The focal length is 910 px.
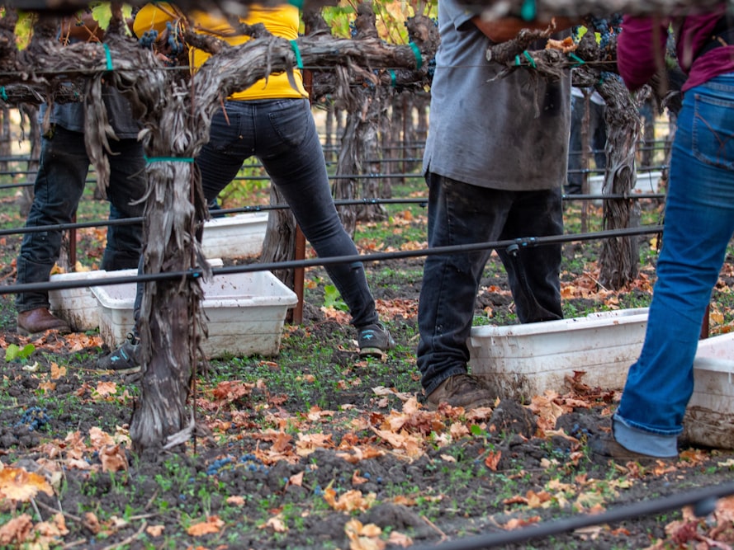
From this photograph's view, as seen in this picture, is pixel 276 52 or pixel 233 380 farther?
pixel 233 380

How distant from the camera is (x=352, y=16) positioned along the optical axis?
27.2ft

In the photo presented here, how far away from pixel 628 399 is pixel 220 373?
196 centimetres

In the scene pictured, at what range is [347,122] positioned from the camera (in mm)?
7715

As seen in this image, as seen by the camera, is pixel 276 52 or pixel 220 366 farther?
pixel 220 366

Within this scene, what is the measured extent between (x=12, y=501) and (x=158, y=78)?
126 cm

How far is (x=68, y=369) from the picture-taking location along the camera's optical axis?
4100 millimetres

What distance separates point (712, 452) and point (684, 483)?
0.31 m

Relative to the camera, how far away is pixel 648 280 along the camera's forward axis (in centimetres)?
617

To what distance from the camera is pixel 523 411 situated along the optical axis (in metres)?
3.09

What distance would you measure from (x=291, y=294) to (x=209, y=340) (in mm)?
430

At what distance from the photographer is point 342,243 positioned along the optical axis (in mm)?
4019

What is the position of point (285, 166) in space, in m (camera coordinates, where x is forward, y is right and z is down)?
(3.77, -0.34, -0.45)

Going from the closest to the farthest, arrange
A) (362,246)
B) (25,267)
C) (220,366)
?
(220,366)
(25,267)
(362,246)

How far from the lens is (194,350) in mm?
2829

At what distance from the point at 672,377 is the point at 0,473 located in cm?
192

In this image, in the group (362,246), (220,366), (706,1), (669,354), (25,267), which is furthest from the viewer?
(362,246)

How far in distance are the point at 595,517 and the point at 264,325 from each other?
8.83 feet

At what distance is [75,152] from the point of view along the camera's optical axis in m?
4.75

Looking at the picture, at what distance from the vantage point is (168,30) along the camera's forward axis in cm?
298

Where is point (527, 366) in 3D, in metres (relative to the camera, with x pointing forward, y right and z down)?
(3.38, 0.59, 0.34)

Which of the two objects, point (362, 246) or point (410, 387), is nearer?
point (410, 387)

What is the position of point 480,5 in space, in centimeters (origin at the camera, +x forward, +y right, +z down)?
(179, 22, -53)
